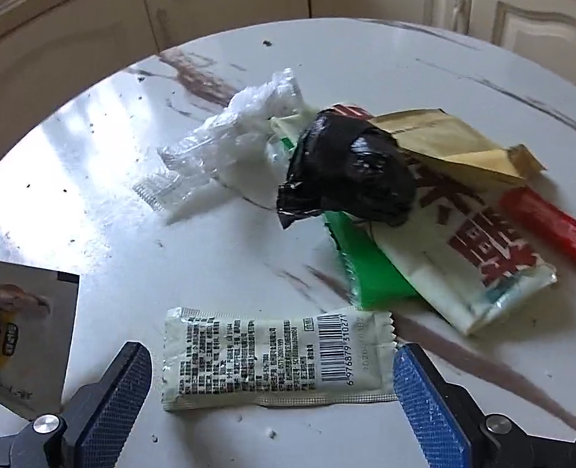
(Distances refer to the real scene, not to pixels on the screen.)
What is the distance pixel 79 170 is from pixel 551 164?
27.6cm

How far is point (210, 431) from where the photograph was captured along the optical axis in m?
0.105

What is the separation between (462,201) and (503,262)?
0.096 feet

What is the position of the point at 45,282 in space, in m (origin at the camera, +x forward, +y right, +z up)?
(0.104, -0.081, -0.015)

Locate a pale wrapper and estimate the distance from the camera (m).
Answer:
[278,361], 0.116 m

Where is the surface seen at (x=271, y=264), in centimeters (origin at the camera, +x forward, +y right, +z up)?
(14.4, -0.6, -1.2)

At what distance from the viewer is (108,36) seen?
47.4 cm

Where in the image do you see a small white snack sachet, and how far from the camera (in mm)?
[23, 322], 98 mm

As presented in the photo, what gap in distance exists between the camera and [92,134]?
22.3cm

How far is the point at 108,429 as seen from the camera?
7.3cm

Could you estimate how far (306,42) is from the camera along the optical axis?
275mm

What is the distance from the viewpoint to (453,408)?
0.248 feet

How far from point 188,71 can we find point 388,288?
0.229m

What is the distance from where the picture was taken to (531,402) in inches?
3.80

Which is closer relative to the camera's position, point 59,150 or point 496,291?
point 496,291

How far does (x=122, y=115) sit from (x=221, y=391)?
0.668ft

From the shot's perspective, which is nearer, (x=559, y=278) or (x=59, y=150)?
(x=559, y=278)

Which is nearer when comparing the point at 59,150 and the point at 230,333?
the point at 230,333

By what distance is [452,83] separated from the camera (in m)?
0.223
